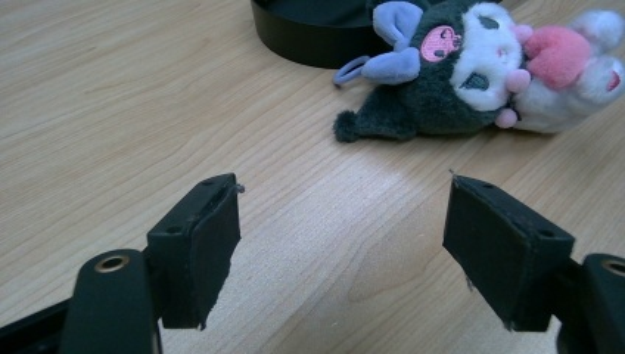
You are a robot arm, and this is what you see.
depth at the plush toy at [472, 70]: 149 millimetres
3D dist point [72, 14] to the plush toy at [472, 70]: 350 millimetres
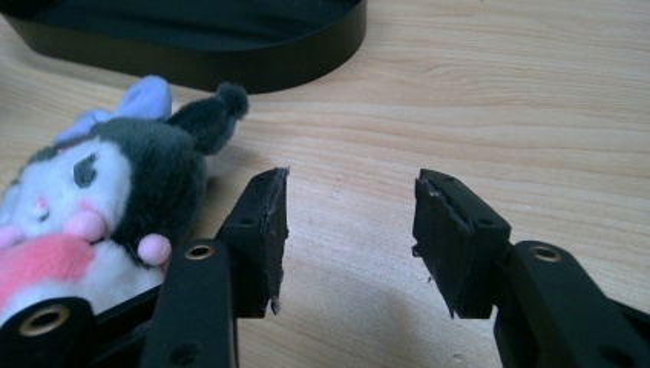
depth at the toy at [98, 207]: 101 millimetres
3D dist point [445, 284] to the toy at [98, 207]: 102 millimetres
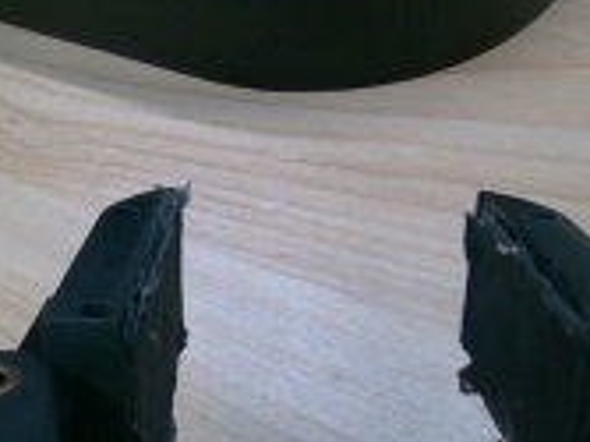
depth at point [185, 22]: 187 millimetres
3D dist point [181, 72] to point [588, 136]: 101 millimetres
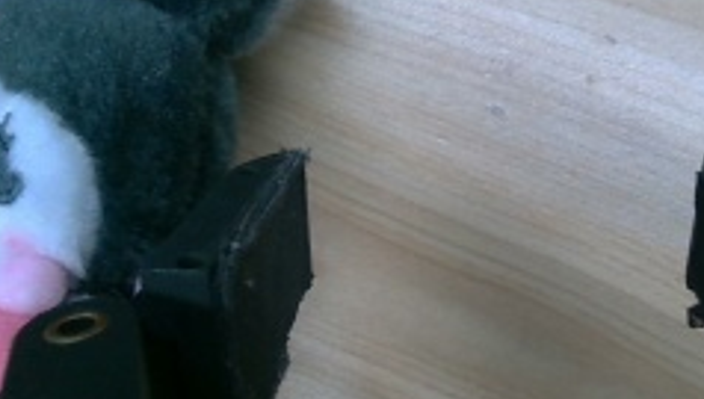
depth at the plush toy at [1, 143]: 103 millimetres
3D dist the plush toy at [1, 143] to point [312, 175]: 62 millimetres
